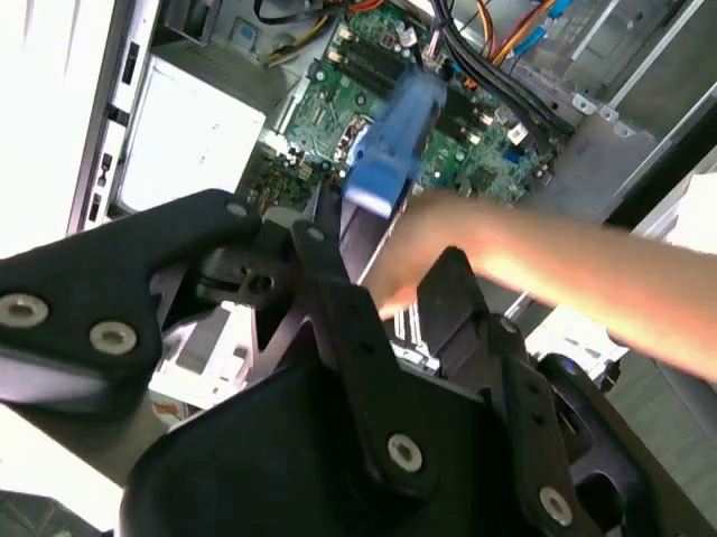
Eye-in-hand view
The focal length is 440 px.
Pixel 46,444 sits 2.4 in from the camera.
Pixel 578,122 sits 16.8 in from the camera.
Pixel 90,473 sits 2.4 in from the camera.
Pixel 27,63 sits 17.0 in from the camera.
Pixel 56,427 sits 2.4 in from the camera.
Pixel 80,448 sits 2.4 in from the camera.
